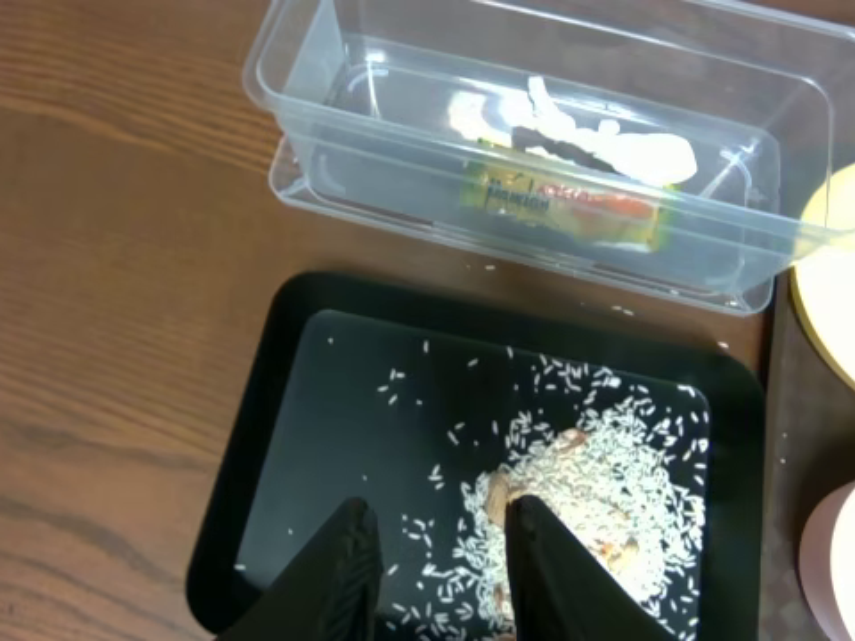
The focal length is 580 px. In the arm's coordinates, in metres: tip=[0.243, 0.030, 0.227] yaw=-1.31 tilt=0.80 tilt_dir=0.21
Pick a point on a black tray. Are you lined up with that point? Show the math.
Black tray: at (350, 326)
Where the gripper would land if it went straight down: (408, 525)
Offset right in the image: about -0.038 m
Offset up in the image: about 0.113 m
Image right, in the arm's axes = (cos(yaw), sin(yaw)) = (cos(-1.31), sin(-1.31)) = (0.258, -0.966)
Image up, in the arm's axes = (-sin(yaw), cos(yaw)) = (0.966, 0.258)
Move = offset right * image right + offset up * image up = -0.038 * (0.258, -0.966) + 0.113 * (0.966, 0.258) = (0.099, 0.066) m
New position = tip + move = (0.243, 0.030) + (0.099, 0.066) = (0.342, 0.096) m
Length of the move = sqrt(0.099^2 + 0.066^2) = 0.119 m
Lined up (within 0.02 m)? 0.119 >= 0.02, so no
